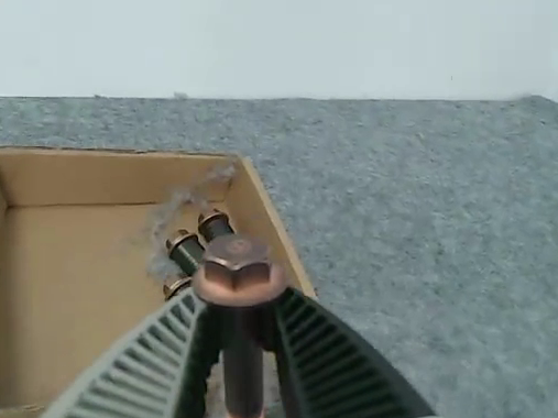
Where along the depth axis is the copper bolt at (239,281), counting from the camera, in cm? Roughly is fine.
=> 11
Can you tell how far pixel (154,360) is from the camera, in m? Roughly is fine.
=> 0.09
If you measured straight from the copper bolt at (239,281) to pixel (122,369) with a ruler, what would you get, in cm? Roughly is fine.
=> 3
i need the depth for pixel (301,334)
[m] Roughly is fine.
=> 0.10
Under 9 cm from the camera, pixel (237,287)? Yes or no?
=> no
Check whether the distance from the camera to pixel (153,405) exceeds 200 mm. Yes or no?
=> no
